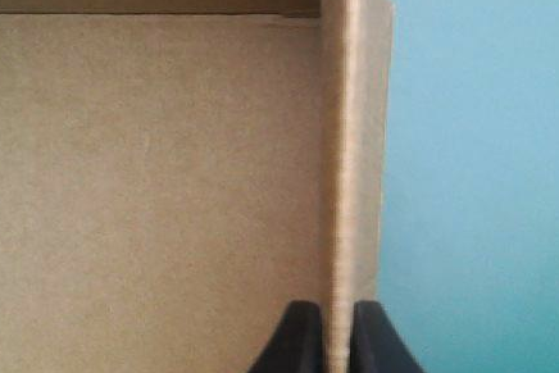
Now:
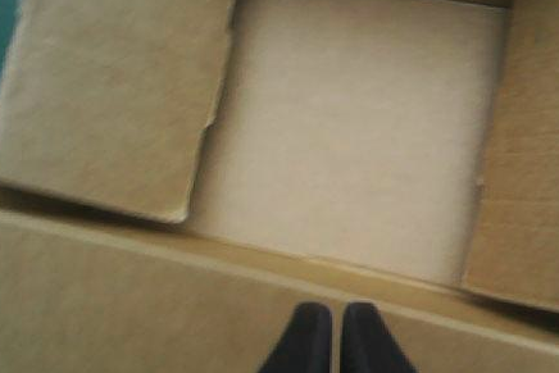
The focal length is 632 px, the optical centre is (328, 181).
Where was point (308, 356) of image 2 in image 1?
on the gripper
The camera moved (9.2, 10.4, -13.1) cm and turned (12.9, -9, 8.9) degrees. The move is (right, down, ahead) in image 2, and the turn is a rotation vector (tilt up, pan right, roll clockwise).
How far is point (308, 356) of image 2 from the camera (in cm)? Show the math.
Same point in image 1: it moves with the camera, so can't triangulate
Depth ≈ 9.5 cm
